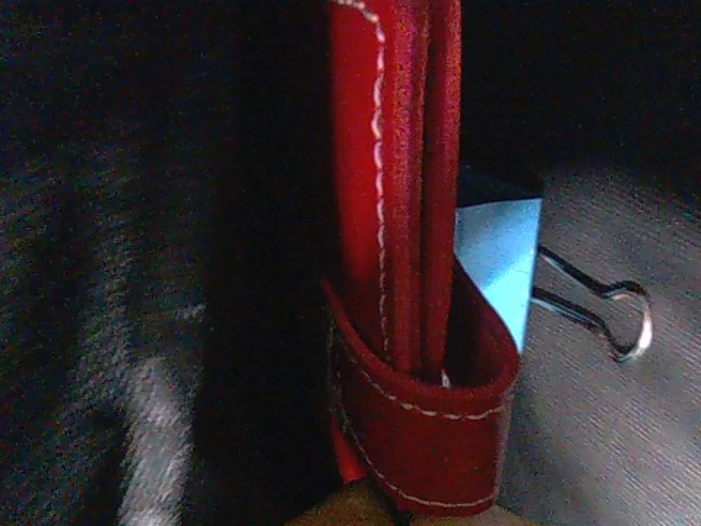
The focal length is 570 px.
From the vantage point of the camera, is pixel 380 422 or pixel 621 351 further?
pixel 621 351

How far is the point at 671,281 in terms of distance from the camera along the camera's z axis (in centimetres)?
15.2

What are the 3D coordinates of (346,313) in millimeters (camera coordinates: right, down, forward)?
(0, 7, 81)

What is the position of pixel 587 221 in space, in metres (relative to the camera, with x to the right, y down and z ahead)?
(0.072, -0.013, 0.169)

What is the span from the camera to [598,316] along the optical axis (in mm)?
174

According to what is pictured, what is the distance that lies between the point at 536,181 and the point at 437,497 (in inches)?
5.22

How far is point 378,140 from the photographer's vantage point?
0.066 meters

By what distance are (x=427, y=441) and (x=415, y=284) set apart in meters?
0.019

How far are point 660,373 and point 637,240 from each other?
4.1cm

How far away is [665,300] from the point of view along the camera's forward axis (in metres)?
0.155

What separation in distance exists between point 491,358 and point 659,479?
0.444 feet

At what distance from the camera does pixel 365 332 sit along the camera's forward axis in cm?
7.8

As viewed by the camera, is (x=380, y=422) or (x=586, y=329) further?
(x=586, y=329)

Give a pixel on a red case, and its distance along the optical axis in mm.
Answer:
(389,237), 68 mm

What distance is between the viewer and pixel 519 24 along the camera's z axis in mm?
174

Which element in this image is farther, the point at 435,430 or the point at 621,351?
the point at 621,351

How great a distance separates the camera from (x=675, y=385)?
0.158 m

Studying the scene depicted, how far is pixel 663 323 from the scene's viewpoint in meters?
0.157
